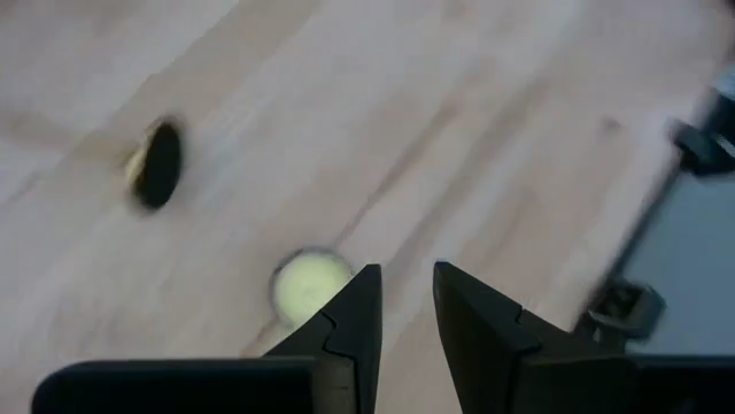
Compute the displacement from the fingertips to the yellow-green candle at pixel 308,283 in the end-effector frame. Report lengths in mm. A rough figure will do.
56 millimetres left, 85 millimetres down and 138 millimetres forward
